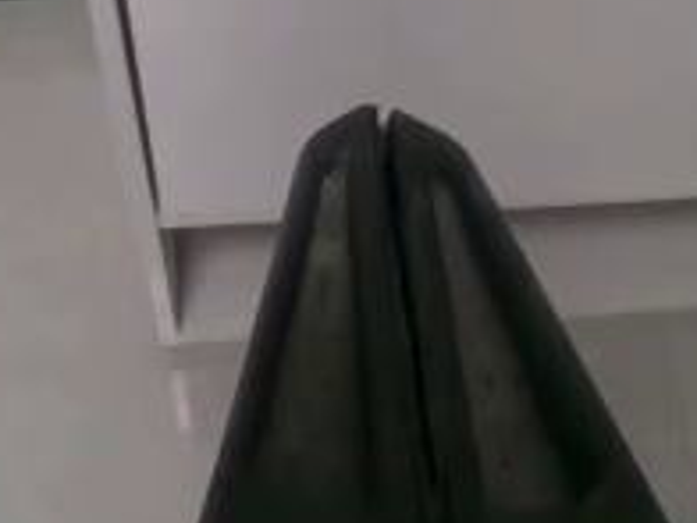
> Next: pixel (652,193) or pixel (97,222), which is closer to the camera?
pixel (652,193)
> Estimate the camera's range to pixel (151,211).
approximately 0.541 meters
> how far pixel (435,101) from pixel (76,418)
approximately 0.300 meters
